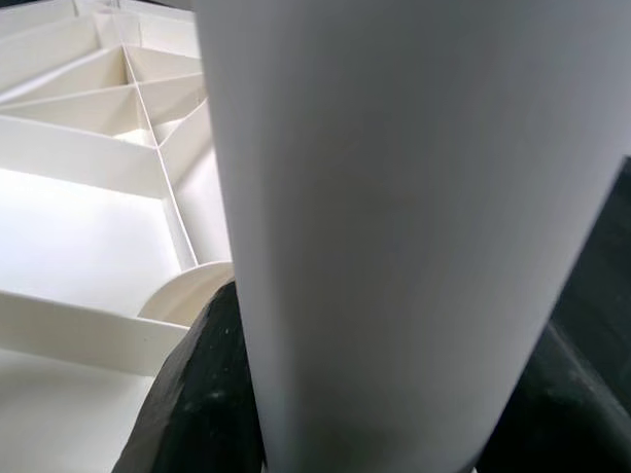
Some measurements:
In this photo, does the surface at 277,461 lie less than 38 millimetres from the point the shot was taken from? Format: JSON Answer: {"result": false}
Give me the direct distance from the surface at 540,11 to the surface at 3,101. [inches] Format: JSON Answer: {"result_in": 14.2}
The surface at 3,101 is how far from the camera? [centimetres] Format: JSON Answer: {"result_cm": 29.4}
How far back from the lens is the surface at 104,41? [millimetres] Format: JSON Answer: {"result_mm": 394}
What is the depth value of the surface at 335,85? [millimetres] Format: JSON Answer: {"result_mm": 42}
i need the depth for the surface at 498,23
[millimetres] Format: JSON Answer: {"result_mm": 38}
